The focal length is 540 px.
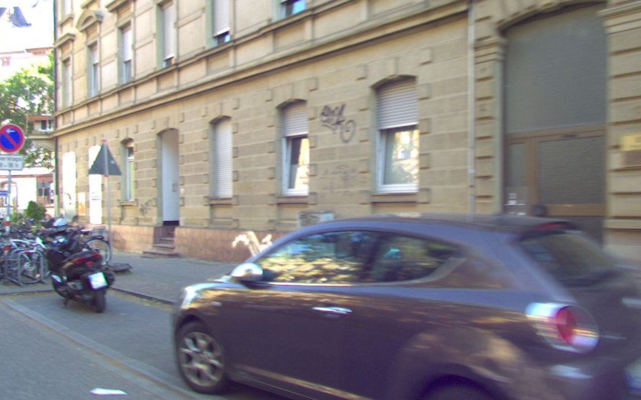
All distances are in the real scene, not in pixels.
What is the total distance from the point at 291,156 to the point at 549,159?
6.11 m

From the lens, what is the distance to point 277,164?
12.3 m

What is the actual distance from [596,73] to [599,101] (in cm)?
38

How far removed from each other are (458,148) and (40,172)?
52608 millimetres

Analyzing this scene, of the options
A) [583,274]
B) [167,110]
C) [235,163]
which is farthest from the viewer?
[167,110]

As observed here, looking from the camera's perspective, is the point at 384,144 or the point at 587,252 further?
the point at 384,144

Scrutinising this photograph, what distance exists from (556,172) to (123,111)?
1412 cm

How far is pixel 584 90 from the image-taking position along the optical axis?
7501mm

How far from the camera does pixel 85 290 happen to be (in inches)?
303

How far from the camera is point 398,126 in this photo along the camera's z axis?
9994mm

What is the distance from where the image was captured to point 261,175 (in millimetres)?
12624

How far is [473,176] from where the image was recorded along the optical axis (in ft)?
28.0

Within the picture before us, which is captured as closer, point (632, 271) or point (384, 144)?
point (632, 271)

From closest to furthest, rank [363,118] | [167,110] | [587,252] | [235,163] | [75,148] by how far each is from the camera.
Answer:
[587,252], [363,118], [235,163], [167,110], [75,148]

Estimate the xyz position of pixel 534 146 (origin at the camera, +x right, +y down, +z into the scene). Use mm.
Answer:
(3146, -762, 7984)

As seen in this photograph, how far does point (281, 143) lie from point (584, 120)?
6631 millimetres

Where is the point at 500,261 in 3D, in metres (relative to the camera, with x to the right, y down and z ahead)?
(0.93, 0.31, 2.79)

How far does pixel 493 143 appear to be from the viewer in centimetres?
818

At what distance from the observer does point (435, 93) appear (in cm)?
916

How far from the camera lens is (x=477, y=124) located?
8.48 metres

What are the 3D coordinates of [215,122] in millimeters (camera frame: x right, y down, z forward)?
(-2809, -2019, 14317)

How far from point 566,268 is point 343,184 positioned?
8105mm

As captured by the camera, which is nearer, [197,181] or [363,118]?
[363,118]
